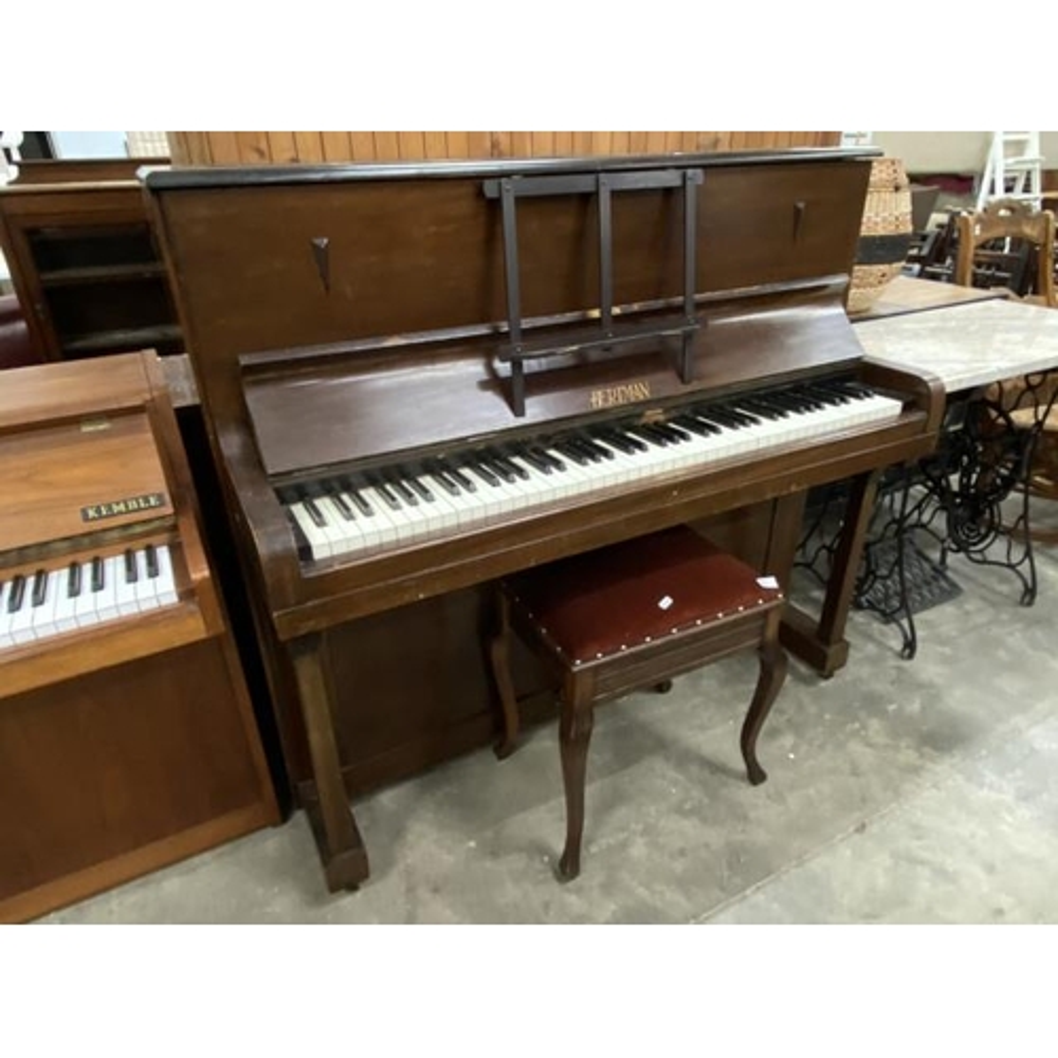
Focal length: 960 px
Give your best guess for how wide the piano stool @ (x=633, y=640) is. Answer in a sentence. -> The width across the piano stool @ (x=633, y=640) works out to 0.54 m.
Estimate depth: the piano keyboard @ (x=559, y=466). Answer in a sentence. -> The image puts the piano keyboard @ (x=559, y=466) at a depth of 1.73 m.
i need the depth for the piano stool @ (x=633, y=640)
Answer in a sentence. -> The estimated depth of the piano stool @ (x=633, y=640) from the camera is 1.75 m.
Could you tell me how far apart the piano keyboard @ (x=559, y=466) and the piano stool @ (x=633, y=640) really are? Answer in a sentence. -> From the piano keyboard @ (x=559, y=466) to the piano stool @ (x=633, y=640) it is 0.34 m.
